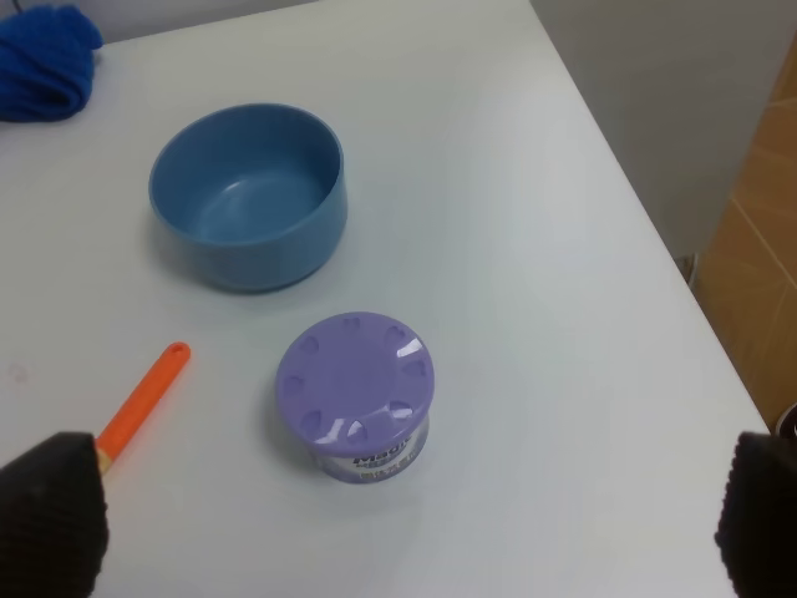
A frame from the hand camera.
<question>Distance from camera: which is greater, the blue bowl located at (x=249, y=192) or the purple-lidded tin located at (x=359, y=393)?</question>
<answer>the blue bowl</answer>
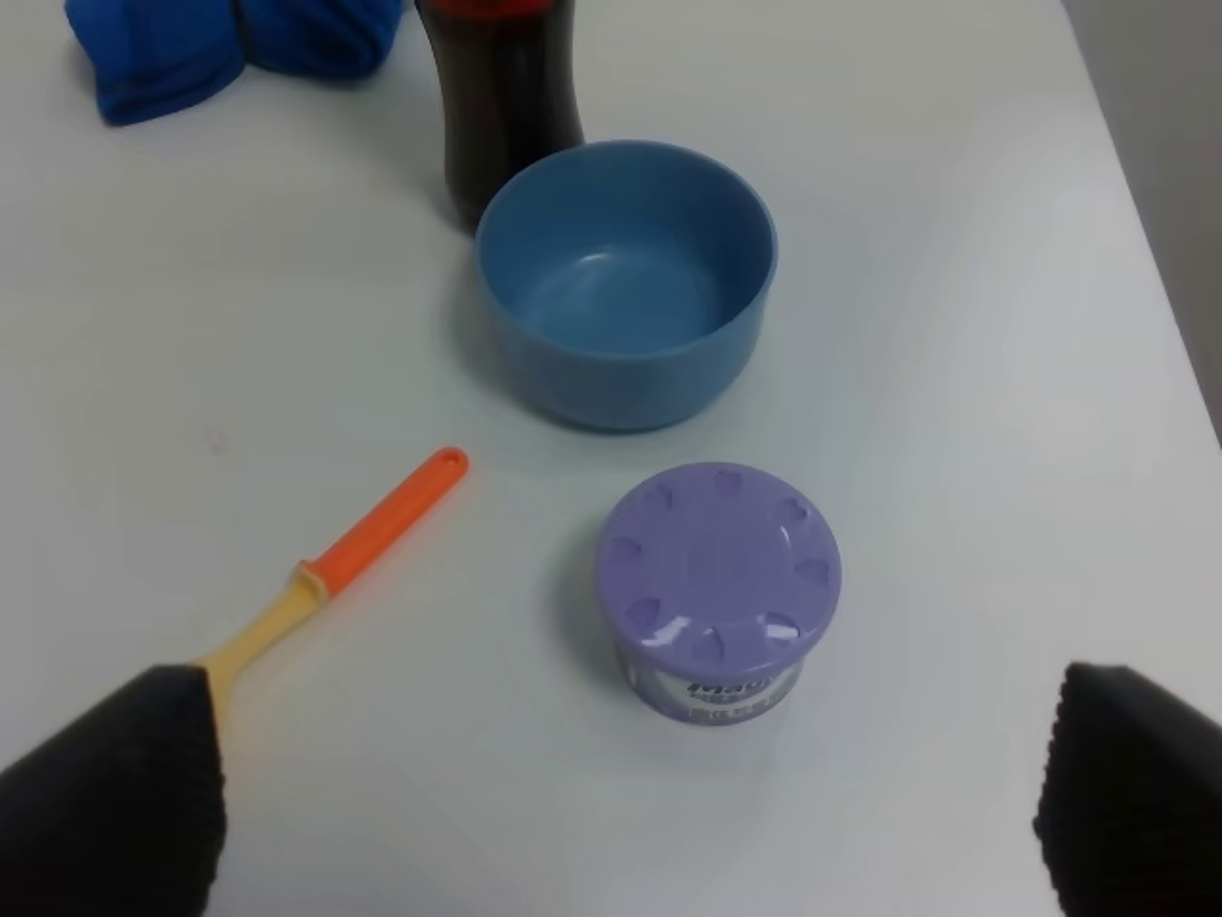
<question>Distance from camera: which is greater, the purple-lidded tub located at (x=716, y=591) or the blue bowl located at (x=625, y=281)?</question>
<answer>the blue bowl</answer>
